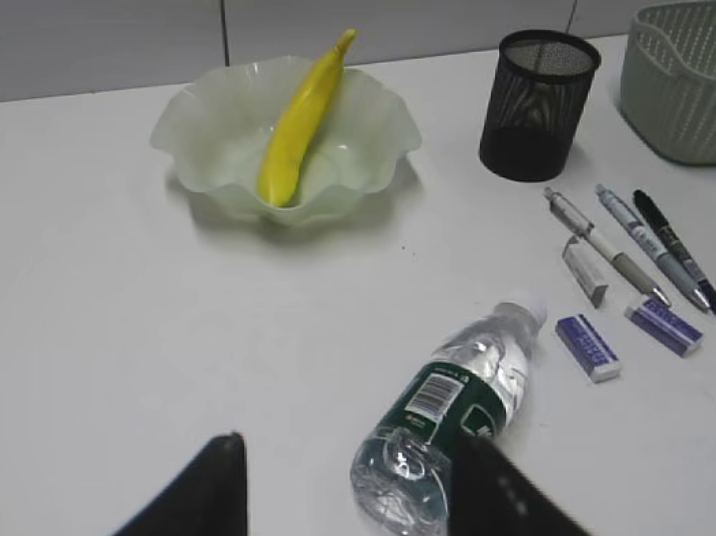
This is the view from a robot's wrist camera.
Prompt: Forward distance along the gripper's pointing direction, fingertips to the eraser at (576,333)?
Response: 324 mm

Prompt: to reach the bottle do the jaws go right?
Response: yes

Prompt: What's the lateral misalignment of the eraser at (576,333) relative to the jaws?
Response: 161 mm to the right

Prompt: How far back from the lens is the bottle?
Response: 340 mm

